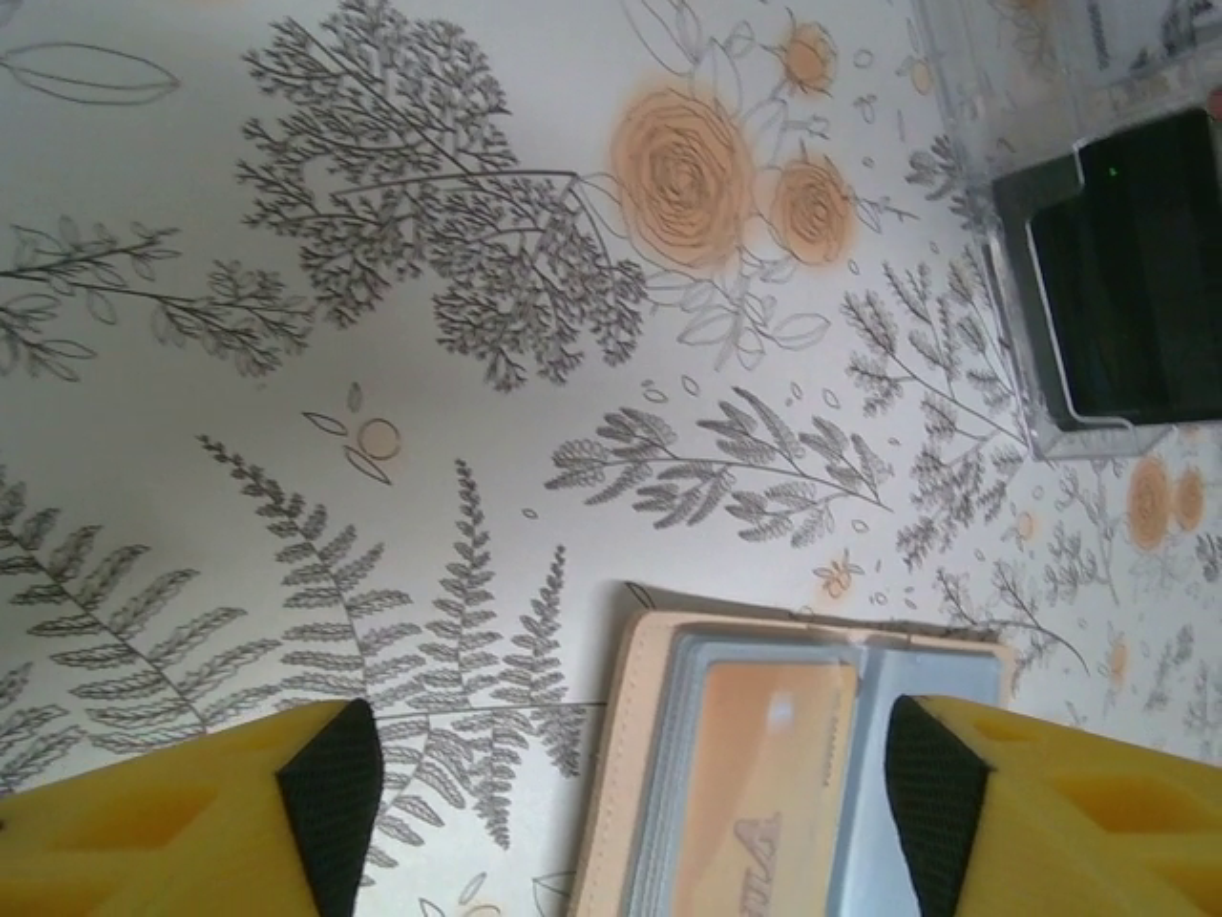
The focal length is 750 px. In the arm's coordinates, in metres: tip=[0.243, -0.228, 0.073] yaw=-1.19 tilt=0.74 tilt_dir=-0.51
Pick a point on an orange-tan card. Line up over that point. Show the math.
Orange-tan card: pixel (755, 765)
Where the gripper would land: (452, 637)
Offset right in the image ≈ 0.069 m
Offset up in the image ≈ -0.038 m
Image right, in the arm's axes = (cos(yaw), sin(yaw)) = (cos(-1.19), sin(-1.19)) = (0.372, -0.928)
Image up, in the arm's axes = (-sin(yaw), cos(yaw)) = (0.928, 0.372)
Move = offset right · image right + offset up · image up = 0.069 · (0.372, -0.928) + (-0.038) · (0.928, 0.372) = (-0.010, -0.078) m
New position = tip + move = (0.243, -0.228) + (-0.010, -0.078) = (0.233, -0.306) m
Length of the move = √((-0.010)² + (-0.078)²) = 0.079 m
Lined up to begin with (within 0.02 m)? 0.079 ≥ 0.02, so no
